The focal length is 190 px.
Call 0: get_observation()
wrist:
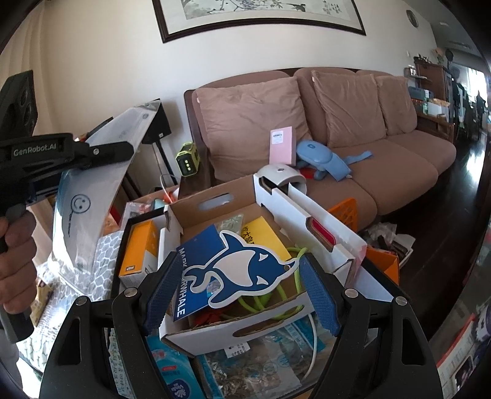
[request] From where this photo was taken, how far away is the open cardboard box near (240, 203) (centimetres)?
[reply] ~37.5 centimetres
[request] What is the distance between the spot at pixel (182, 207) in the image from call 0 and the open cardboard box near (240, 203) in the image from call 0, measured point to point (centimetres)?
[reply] ~11.3 centimetres
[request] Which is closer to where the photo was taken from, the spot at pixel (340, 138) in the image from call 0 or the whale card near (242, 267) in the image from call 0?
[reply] the whale card near (242, 267) in the image from call 0
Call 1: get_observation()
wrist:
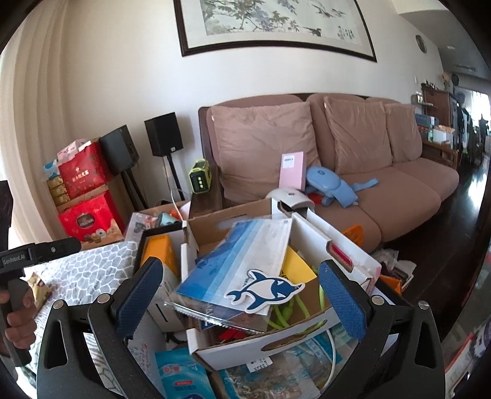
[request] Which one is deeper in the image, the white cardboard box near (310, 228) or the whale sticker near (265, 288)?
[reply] the white cardboard box
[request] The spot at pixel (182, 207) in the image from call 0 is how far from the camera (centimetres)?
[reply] ~34.1 centimetres
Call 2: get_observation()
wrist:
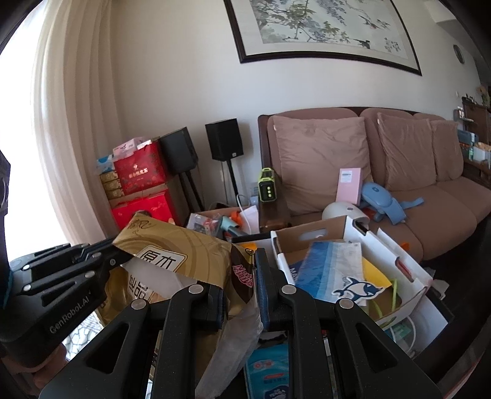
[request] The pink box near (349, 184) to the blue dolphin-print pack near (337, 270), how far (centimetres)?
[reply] ~67.8 centimetres
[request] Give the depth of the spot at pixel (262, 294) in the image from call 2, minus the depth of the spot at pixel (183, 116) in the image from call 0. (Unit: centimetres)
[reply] -97.3 centimetres
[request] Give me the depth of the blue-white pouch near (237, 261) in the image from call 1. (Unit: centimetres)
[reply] ~21.2 centimetres
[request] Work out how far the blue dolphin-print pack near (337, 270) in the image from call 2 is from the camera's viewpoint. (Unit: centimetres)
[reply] ~23.6 centimetres
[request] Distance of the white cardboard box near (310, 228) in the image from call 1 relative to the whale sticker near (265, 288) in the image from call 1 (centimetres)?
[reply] ~11.9 centimetres
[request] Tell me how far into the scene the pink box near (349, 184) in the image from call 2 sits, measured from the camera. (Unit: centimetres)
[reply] ~77.4 centimetres
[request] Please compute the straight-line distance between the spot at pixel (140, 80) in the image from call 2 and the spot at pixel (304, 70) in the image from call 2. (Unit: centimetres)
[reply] ~112.9 centimetres
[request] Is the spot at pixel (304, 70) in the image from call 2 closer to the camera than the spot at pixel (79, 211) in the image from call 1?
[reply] nope
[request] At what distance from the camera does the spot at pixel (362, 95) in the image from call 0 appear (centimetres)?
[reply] ~89.7 centimetres
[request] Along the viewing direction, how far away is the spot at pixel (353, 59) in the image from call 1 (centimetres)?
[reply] ~103.3 centimetres
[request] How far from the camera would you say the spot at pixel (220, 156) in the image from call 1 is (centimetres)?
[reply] ~91.5 centimetres
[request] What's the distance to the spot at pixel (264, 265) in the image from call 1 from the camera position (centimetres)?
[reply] ~20.2 centimetres
